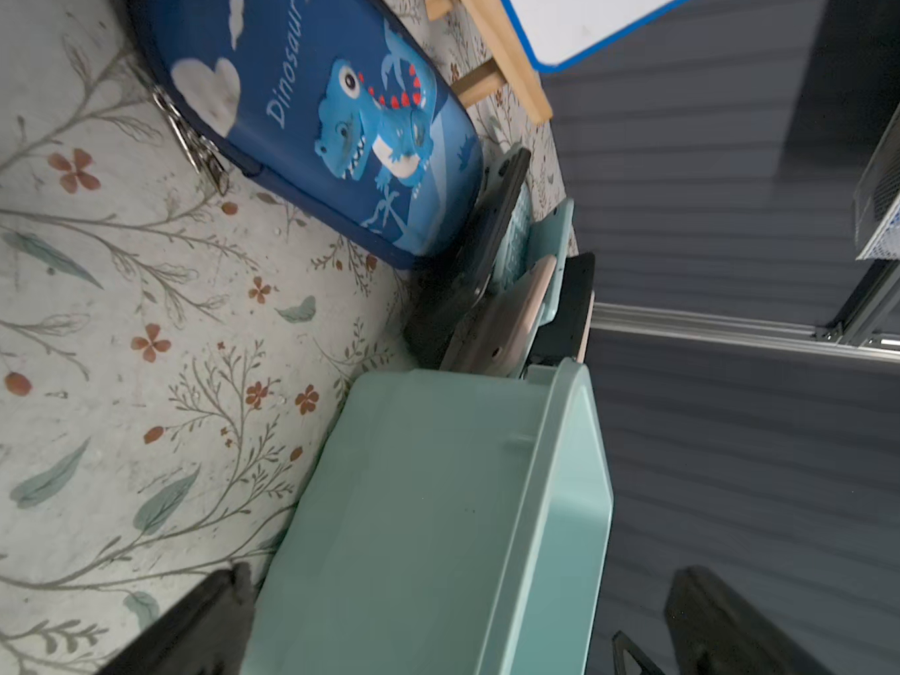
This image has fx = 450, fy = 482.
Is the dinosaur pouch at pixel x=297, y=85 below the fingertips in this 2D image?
no
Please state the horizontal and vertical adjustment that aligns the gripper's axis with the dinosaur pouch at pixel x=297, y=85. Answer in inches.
left 2.6 in and up 3.6 in
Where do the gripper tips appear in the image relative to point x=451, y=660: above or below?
above
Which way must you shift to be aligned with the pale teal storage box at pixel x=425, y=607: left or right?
left
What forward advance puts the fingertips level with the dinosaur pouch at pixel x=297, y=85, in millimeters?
approximately 148 mm
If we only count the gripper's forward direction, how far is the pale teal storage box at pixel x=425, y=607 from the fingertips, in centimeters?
approximately 5.8 cm
